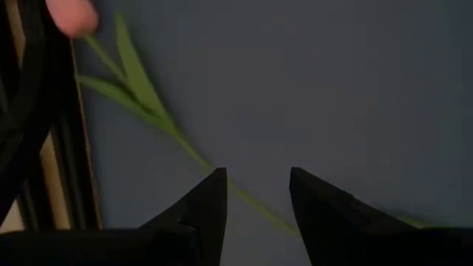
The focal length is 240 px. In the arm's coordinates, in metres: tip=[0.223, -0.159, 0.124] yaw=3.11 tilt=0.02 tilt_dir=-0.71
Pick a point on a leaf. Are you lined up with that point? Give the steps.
Leaf: at (140, 84)
Spot straight below the gripper: (250, 108)
Offset right in the image: about -0.102 m
Offset up in the image: about 0.026 m
Image right, in the arm's axes = (cos(yaw), sin(yaw)) = (cos(3.11), sin(3.11)) = (-1.000, 0.032)
Image up, in the arm's axes = (-sin(yaw), cos(yaw)) = (-0.032, -1.000)
Move = offset right * image right + offset up * image up = -0.102 * (-1.000, 0.032) + 0.026 * (-0.032, -1.000) = (0.101, -0.029) m
Goal = tip + move = (0.223, -0.159) + (0.101, -0.029) = (0.324, -0.188) m
Distance to move = sqrt(0.101^2 + (-0.029)^2) = 0.105 m
Lined up (within 0.02 m)? 0.105 >= 0.02, so no
